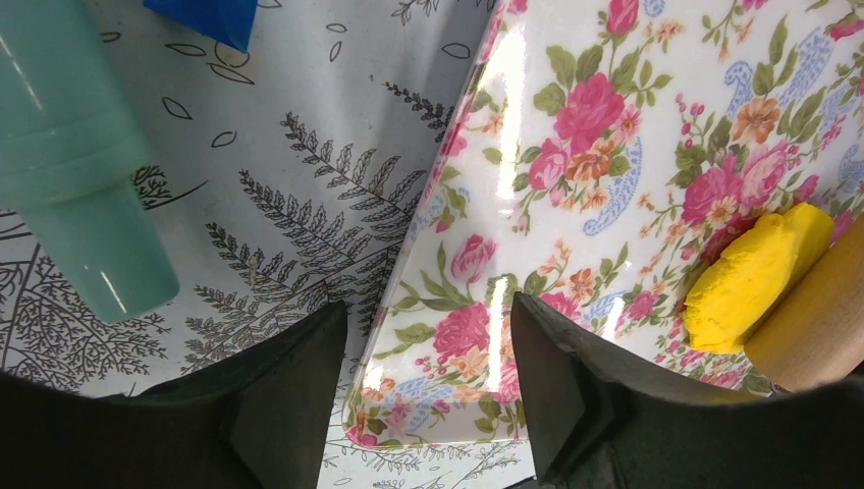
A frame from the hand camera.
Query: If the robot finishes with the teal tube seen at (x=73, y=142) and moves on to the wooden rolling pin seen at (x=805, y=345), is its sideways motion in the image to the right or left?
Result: right
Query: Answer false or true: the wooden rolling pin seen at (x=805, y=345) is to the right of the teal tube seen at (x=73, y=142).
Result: true
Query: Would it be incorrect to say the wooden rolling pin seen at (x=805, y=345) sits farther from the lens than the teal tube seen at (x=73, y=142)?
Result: no
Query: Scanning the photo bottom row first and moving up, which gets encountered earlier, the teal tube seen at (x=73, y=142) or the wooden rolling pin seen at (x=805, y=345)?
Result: the wooden rolling pin
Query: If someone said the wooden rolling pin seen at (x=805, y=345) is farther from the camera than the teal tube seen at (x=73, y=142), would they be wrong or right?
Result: right
